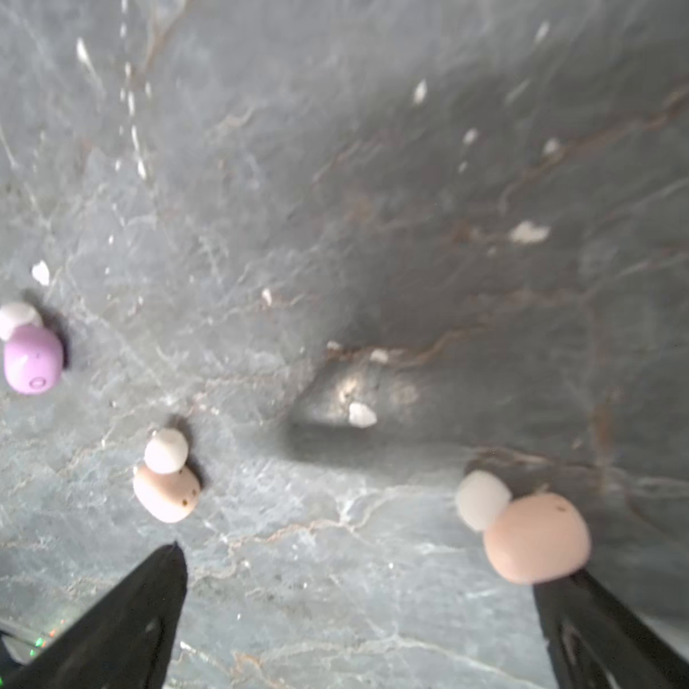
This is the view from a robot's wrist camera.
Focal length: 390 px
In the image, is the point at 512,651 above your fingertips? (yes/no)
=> No
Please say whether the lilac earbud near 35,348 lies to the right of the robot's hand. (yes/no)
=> No
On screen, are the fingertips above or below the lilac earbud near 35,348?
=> Below
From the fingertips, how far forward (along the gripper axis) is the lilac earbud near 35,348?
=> 46 millimetres
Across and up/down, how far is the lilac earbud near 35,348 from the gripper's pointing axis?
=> Left 106 millimetres and up 32 millimetres
